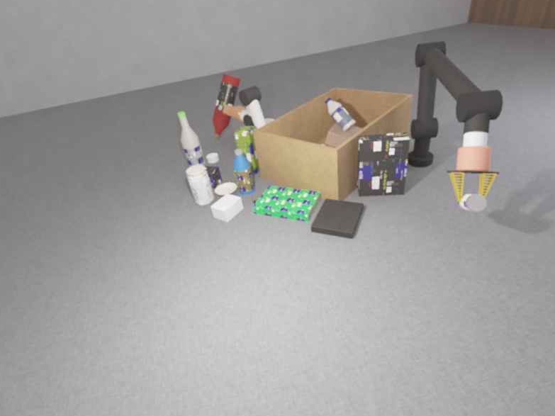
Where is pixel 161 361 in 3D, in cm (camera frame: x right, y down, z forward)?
(-27.8, 36.6, 76.0)

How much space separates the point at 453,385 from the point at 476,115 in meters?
0.648

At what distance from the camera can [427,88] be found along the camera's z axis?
1.166m

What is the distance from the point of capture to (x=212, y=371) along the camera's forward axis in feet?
2.366

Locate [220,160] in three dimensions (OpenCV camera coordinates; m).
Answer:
(-0.288, -0.242, 1.618)

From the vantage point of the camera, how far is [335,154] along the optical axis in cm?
105.7

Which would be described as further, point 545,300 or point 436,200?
point 436,200

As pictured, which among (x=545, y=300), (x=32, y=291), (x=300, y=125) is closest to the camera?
(x=545, y=300)

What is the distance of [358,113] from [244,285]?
1.092 meters

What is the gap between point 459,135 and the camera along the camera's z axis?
148.3 centimetres

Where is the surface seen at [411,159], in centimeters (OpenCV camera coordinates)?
(55.2, -19.9, 130.5)

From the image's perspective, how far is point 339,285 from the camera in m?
0.868

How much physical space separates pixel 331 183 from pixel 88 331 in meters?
0.869

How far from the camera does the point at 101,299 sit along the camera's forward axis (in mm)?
950

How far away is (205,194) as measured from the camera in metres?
1.265

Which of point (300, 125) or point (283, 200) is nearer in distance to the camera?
point (283, 200)

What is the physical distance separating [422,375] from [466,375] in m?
0.085

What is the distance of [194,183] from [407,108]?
965 mm

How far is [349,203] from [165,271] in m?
0.659

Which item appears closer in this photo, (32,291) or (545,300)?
(545,300)

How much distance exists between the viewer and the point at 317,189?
1207 millimetres

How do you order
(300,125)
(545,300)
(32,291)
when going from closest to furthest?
(545,300) → (32,291) → (300,125)

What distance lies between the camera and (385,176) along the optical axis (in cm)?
113.1
